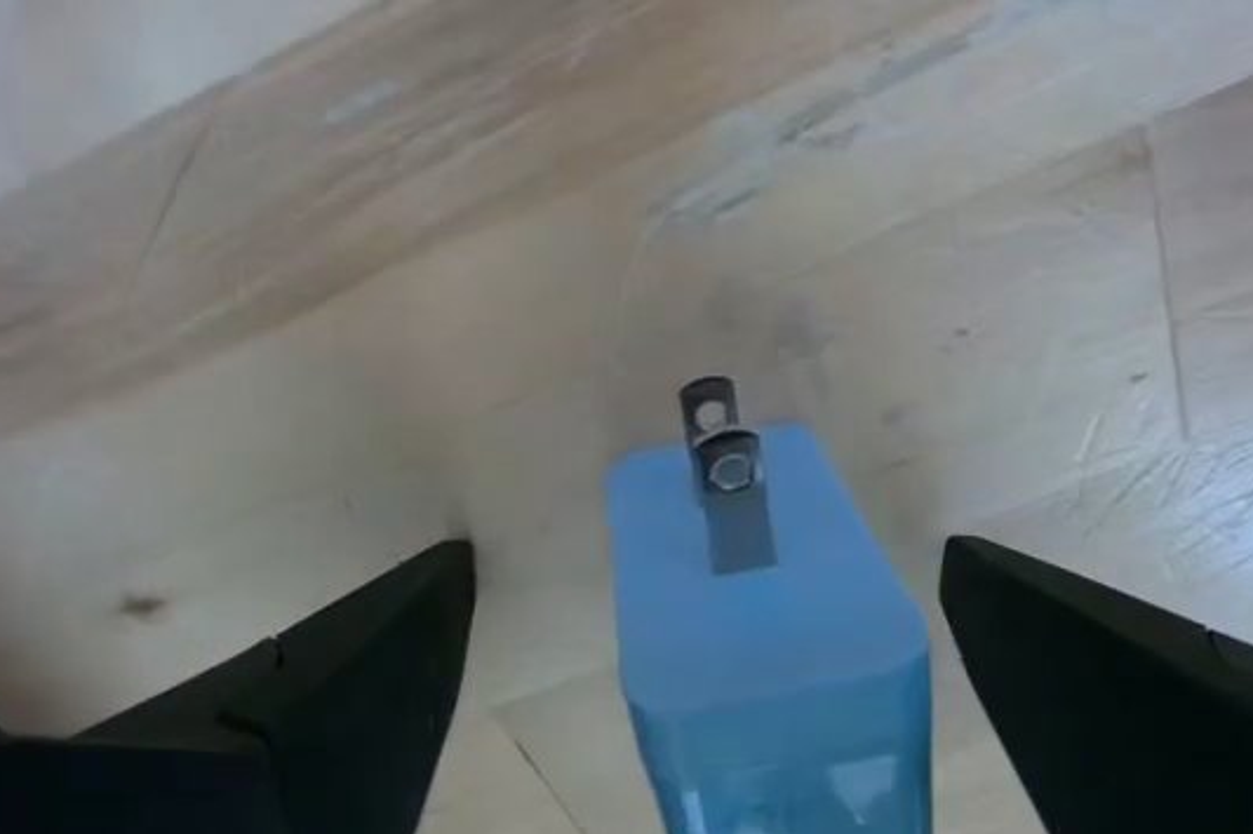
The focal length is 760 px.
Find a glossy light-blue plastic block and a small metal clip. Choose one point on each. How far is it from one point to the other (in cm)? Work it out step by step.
Glossy light-blue plastic block: at (769, 616), depth ≈ 8.0 cm
Small metal clip: at (727, 480), depth ≈ 8.9 cm
Gap across the image ≈ 1.4 cm
Depth gap = 8.9 - 8.0 = 0.9 cm
Total distance = sqrt(gap across the image^2 + depth gap^2) = sqrt(1.4^2 + 0.9^2) = 1.7 cm
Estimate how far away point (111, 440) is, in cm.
10.7
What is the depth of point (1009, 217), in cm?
10.1
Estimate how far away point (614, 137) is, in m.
0.093
